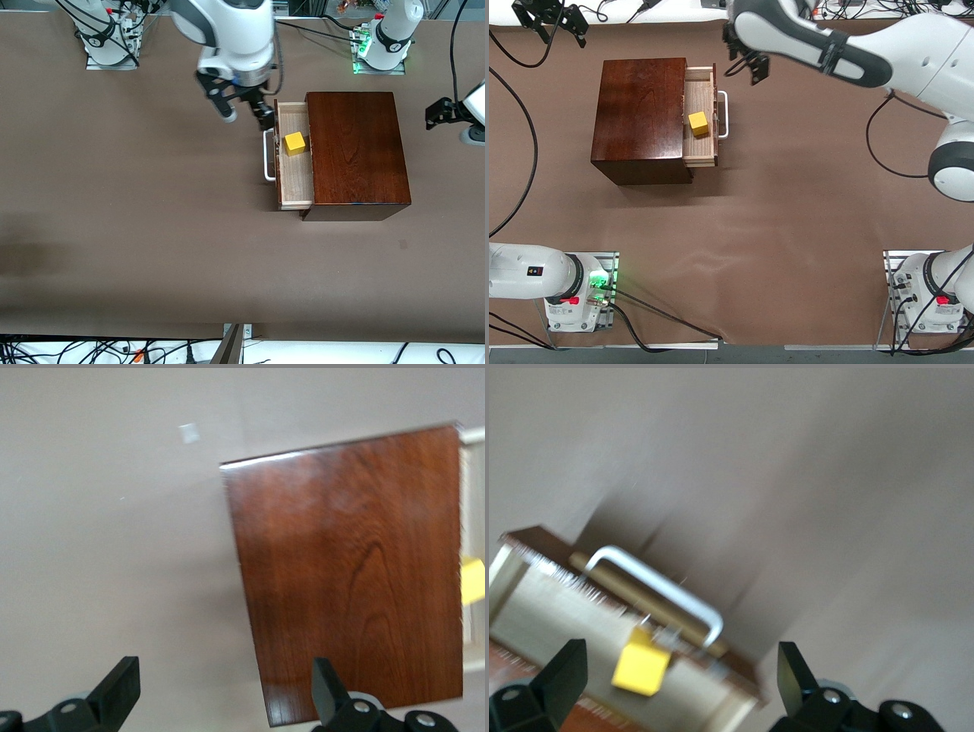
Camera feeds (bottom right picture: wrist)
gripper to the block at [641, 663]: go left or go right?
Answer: It's left for the block at [641, 663].
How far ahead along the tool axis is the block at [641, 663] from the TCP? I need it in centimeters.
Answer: 18.8 centimeters or so.
